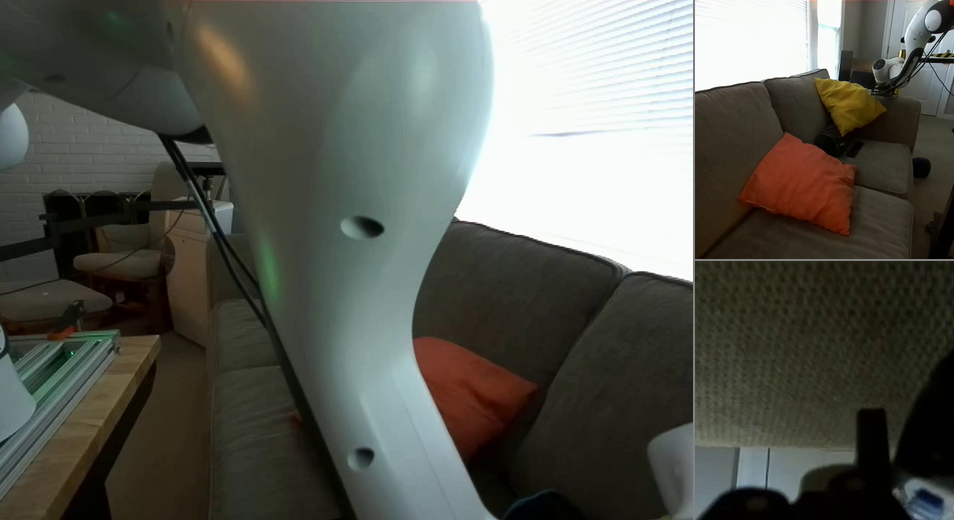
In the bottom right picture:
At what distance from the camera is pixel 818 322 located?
180 millimetres

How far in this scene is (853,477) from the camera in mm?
126

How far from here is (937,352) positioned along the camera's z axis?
185mm

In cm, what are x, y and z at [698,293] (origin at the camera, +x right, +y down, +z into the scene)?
(-3.4, -2.6, 17.7)

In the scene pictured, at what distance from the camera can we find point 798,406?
0.22 m

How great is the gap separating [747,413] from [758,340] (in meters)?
0.05

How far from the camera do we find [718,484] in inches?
82.25

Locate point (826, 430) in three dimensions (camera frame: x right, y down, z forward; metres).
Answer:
(0.001, 0.015, 0.240)

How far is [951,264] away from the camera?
6.28 inches

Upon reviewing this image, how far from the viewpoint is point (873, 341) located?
185mm

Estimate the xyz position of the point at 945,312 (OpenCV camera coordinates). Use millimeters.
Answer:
(32, -21, 172)

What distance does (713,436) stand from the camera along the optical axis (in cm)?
25.7

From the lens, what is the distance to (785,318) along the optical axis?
180 millimetres

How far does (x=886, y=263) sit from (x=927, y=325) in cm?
2.4
